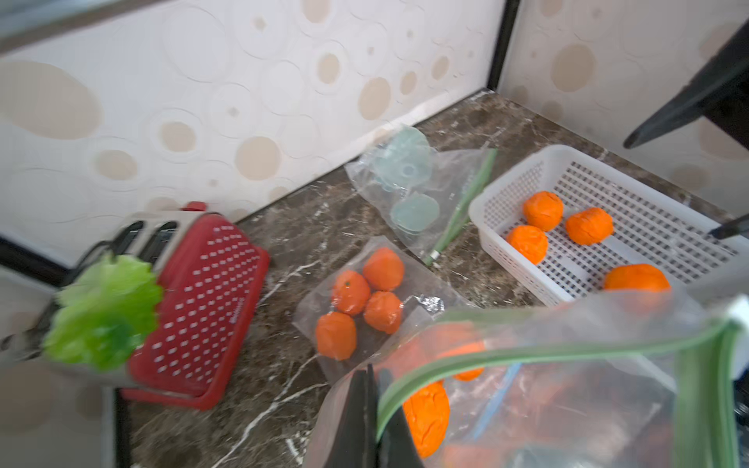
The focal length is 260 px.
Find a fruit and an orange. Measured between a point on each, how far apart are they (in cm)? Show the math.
Fruit: pixel (383, 312), depth ≈ 42.9 cm
Orange: pixel (383, 268), depth ≈ 45.8 cm
Offset in the image plane ≈ 6.4 cm
Depth offset = 45.8 - 42.9 = 2.9 cm
Straight-line distance = √(offset in the image plane² + depth offset²) = √(6.4² + 2.9²) = 7.0 cm
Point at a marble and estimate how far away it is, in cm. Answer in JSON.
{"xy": [313, 229], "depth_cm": 60.8}
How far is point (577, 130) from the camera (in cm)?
73.2
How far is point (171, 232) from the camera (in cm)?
38.9
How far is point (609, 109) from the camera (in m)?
0.651
